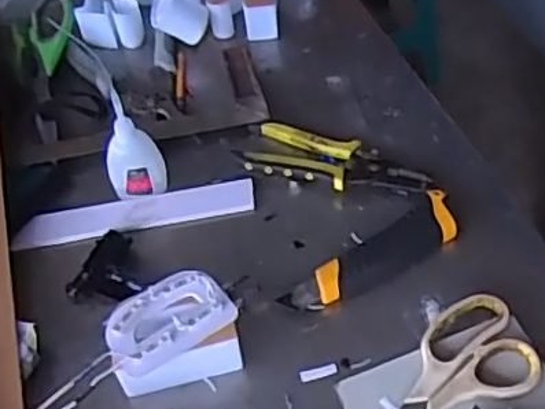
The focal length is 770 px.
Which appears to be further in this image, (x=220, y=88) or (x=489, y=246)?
(x=220, y=88)

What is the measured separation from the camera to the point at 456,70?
1.715m

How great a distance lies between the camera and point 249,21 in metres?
0.775

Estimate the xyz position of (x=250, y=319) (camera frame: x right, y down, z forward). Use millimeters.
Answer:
(-16, 85, 583)

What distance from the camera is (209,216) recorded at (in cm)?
64.6

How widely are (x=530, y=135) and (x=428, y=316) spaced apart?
3.992ft

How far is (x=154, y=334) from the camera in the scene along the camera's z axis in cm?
52.9

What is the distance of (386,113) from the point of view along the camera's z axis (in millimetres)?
710

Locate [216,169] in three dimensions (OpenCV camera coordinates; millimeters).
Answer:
(-48, -30, 671)

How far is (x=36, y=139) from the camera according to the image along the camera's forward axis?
0.706 m

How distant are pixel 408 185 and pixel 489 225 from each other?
0.073 m

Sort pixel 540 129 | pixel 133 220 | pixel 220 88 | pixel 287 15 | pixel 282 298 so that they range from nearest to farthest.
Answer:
pixel 282 298 → pixel 133 220 → pixel 220 88 → pixel 287 15 → pixel 540 129

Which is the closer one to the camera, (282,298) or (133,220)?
(282,298)

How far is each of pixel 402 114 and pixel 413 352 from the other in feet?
0.788

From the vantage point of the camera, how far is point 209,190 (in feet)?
2.162

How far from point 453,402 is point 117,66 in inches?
18.47

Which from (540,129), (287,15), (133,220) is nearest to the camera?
(133,220)

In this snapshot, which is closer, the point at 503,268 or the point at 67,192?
the point at 503,268

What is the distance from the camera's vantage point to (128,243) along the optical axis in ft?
2.054

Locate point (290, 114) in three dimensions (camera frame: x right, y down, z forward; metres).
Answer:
(0.016, -0.082, 0.704)

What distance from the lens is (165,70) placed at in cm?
74.8

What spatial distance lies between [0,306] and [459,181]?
372 mm

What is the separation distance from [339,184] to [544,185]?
3.543 ft
